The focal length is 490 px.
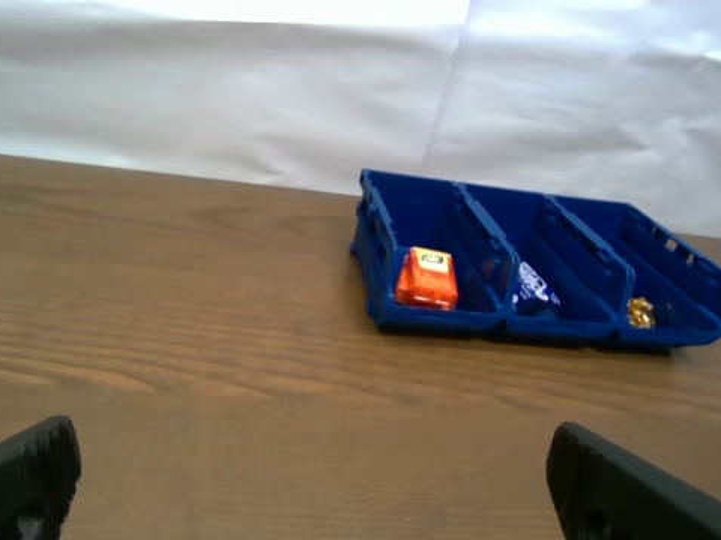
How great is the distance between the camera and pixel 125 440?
0.872 feet

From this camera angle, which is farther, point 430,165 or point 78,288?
point 430,165

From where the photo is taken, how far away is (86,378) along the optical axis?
29.4cm

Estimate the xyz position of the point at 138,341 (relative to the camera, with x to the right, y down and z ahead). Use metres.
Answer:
(-0.159, 0.052, 0.334)

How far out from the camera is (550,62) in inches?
21.90

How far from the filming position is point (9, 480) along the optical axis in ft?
0.244

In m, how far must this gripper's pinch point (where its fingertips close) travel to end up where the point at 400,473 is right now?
0.221

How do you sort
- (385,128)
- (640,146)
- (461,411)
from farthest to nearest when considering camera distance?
(640,146) → (385,128) → (461,411)

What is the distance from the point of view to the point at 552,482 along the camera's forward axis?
0.095m

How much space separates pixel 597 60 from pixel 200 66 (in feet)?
1.416

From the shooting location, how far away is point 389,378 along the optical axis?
14.31 inches

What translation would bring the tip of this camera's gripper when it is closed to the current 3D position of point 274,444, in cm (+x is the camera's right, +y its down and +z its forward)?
(-4.1, 7.0, 19.4)

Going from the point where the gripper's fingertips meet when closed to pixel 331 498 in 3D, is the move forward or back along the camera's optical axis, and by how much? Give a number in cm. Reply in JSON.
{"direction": "forward", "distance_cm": 17.4}

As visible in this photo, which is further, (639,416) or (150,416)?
(639,416)

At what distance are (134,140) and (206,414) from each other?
0.376 m

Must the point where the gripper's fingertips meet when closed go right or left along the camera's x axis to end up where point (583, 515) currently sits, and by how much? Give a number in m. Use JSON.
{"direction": "right", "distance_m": 0.047}

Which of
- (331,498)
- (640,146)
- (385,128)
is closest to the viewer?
(331,498)

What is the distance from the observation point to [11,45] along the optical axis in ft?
1.525

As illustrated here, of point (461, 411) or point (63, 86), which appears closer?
point (461, 411)

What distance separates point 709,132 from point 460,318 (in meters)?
0.460

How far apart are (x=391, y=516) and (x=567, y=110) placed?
501mm

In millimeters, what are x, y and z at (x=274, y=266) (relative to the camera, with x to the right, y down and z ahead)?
(-83, -3, 455)

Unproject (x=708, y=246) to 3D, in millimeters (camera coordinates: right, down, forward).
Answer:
(466, -31, 713)

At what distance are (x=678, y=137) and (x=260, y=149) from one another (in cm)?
50.1

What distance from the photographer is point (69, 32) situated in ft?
1.532

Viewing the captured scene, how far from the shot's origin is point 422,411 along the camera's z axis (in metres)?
0.343

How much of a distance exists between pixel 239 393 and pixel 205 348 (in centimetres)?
5.0
